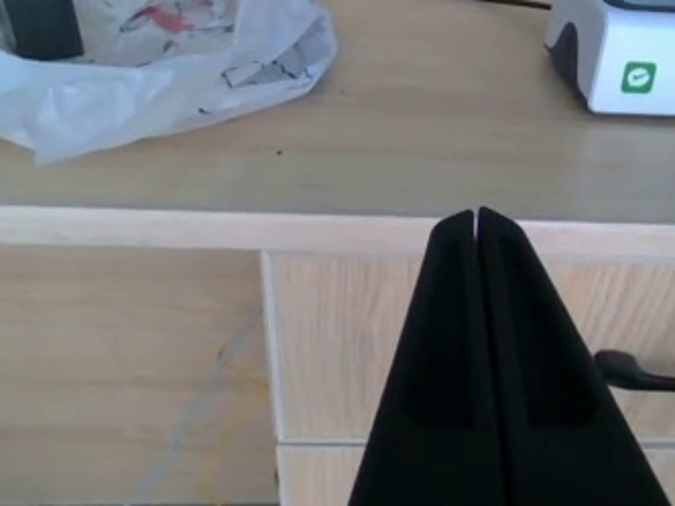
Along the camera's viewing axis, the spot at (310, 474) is 14.8 inches out.
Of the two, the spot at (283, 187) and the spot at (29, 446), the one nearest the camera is the spot at (283, 187).
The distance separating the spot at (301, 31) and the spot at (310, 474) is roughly 10.0 inches.
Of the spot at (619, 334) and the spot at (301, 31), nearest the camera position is the spot at (619, 334).
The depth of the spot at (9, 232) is 11.2 inches.
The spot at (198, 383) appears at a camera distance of 37.2 inches.
